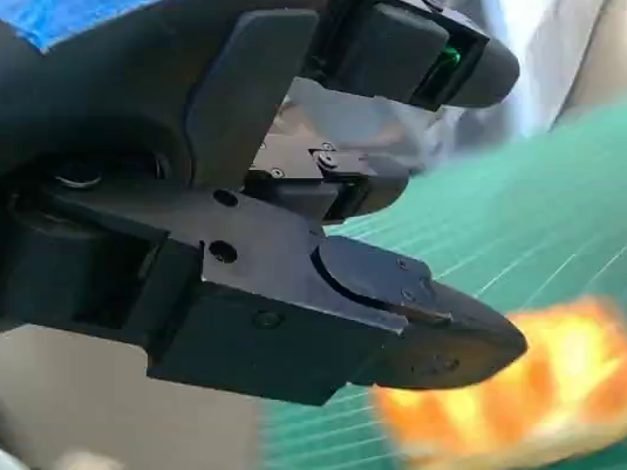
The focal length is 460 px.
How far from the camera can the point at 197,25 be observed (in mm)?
56

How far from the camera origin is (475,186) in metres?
0.382

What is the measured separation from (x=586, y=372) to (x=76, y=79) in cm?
19.4

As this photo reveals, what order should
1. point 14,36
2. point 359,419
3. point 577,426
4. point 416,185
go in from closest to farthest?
1. point 14,36
2. point 577,426
3. point 359,419
4. point 416,185

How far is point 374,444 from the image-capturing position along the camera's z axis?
234mm

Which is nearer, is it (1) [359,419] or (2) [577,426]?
(2) [577,426]

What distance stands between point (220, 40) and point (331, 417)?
0.772 ft

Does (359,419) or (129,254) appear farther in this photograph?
(359,419)

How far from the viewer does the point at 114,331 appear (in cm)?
6.7

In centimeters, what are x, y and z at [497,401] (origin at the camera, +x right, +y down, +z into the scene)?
(7.3, 6.6, 18.5)

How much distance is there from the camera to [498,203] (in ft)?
1.152

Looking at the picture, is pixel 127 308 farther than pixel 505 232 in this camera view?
No

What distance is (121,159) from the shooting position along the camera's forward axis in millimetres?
64

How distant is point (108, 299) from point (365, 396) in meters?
0.218

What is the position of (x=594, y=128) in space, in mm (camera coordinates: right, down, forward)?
(233, -88, 377)

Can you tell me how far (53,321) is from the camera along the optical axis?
0.065 m

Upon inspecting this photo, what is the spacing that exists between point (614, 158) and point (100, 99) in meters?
0.376

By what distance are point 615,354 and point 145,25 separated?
0.197 m

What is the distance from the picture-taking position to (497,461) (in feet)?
0.597

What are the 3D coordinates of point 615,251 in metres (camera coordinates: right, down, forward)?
(0.177, 0.010, 0.269)

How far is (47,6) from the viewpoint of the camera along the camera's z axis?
0.160ft

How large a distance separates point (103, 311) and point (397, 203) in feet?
1.187

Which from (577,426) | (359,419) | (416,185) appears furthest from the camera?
(416,185)
